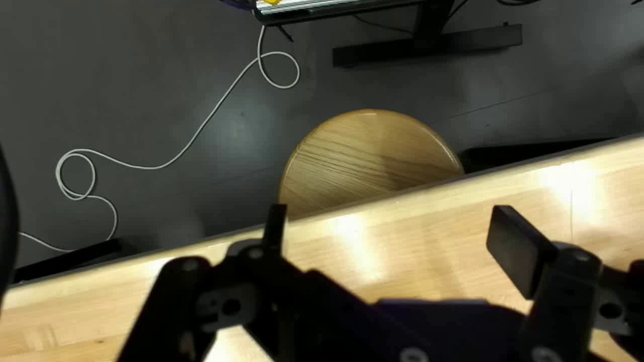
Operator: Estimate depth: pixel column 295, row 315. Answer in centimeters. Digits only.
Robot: 9.0
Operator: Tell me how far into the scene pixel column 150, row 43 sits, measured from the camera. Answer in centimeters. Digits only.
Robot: 145.1
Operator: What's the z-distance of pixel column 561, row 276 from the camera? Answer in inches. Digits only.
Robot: 3.9
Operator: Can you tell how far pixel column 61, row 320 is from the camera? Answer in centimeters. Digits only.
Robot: 40.3
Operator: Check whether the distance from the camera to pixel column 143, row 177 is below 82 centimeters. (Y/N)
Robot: N
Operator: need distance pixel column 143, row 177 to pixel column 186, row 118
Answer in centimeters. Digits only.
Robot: 30.3
